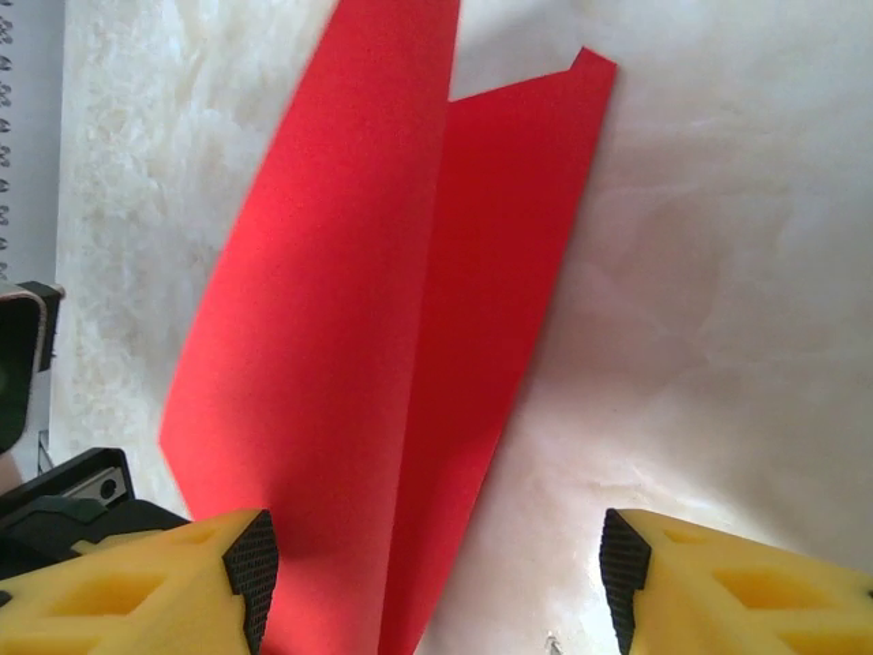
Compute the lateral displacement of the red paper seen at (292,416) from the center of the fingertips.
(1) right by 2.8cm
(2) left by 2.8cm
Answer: 2
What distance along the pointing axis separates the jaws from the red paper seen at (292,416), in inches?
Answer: 0.7in
